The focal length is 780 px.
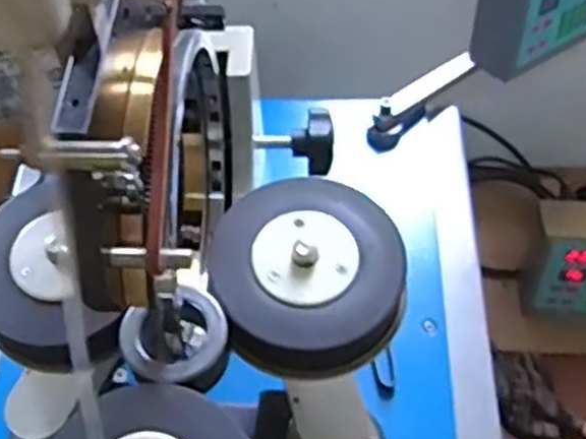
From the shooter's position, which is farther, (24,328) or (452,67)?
(452,67)

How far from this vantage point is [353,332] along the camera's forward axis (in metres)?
0.503

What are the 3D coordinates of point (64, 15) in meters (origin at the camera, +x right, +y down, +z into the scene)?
(-0.066, -0.059, 0.216)

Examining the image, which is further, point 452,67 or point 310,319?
point 452,67

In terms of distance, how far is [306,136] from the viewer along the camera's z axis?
2.354 feet

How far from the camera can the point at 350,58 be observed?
1016mm

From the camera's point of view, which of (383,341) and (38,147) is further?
(383,341)

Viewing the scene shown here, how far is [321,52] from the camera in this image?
101.9cm

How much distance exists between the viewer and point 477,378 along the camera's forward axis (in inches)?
28.39

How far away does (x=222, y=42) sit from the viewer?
67.8 centimetres

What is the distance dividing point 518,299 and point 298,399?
0.517 metres

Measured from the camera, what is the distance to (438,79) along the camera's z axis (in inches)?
34.12

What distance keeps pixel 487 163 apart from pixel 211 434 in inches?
29.31

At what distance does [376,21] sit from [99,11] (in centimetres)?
61.0

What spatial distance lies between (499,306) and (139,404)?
627mm

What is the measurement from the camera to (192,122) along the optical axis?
661 mm

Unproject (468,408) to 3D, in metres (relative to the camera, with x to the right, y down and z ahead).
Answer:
(0.150, 0.161, 0.703)

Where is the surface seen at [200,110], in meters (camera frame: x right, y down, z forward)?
(-0.078, -0.093, 0.653)

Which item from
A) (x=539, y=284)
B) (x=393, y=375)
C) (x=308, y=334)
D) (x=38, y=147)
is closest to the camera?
(x=38, y=147)

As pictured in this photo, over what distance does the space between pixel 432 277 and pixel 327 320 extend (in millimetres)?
303

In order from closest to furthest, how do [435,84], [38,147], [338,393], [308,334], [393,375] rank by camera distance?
[38,147], [308,334], [338,393], [393,375], [435,84]

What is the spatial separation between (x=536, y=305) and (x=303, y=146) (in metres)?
0.425

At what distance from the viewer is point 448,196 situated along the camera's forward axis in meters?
0.846
